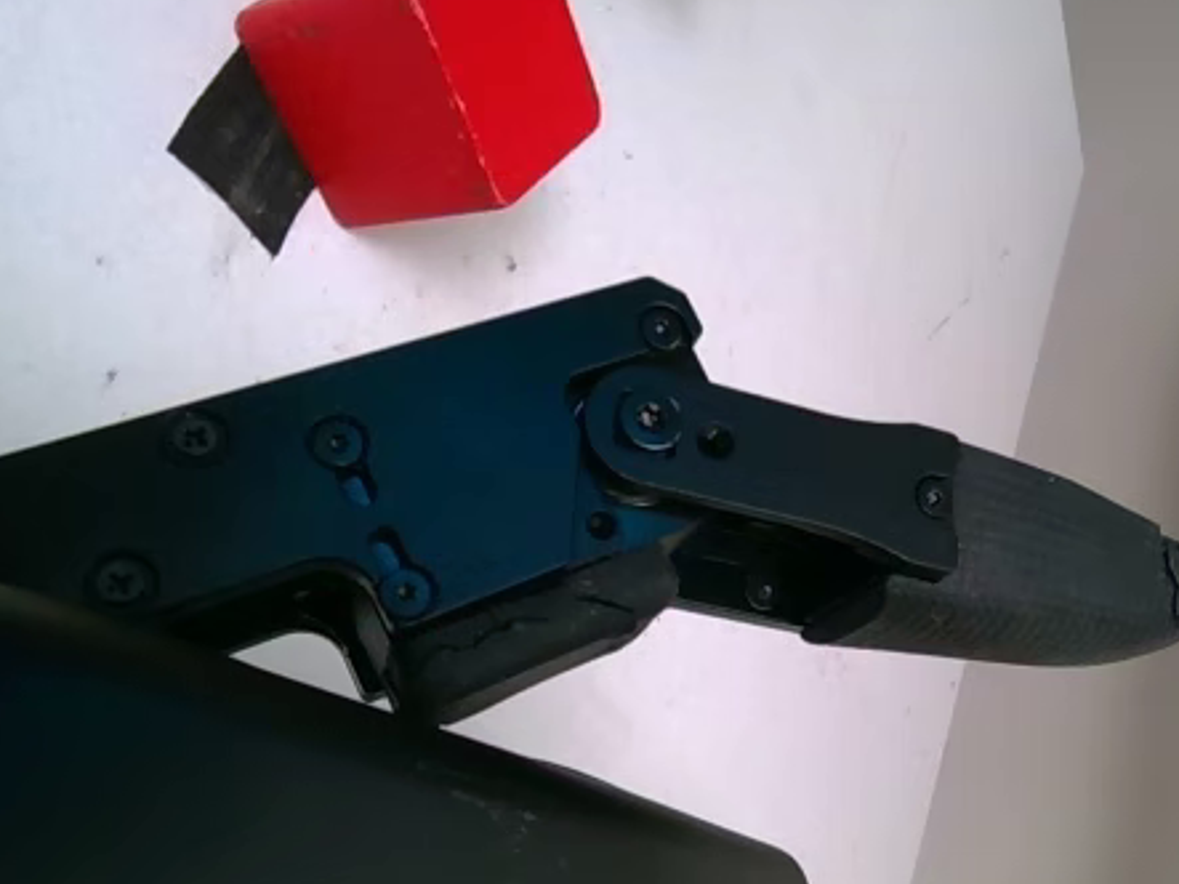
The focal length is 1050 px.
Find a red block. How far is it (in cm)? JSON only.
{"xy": [427, 78], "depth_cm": 20.4}
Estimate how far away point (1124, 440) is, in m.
1.045
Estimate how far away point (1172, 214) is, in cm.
111.3
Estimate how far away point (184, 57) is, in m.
0.205
